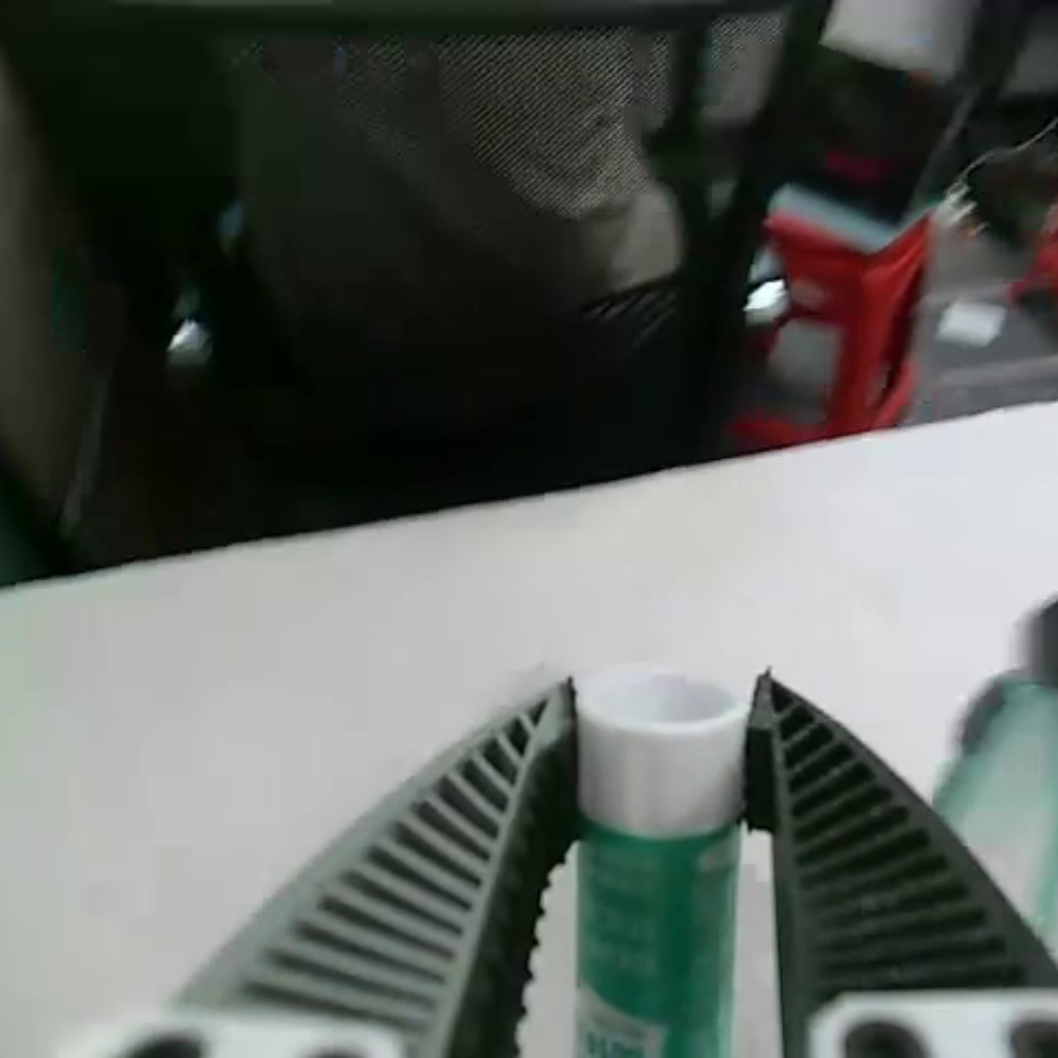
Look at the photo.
**What's the range from the camera to the white plastic cap, in metres?**
0.117 m.

**check: width of the white plastic cap < 0.0082 m?**
Nope.

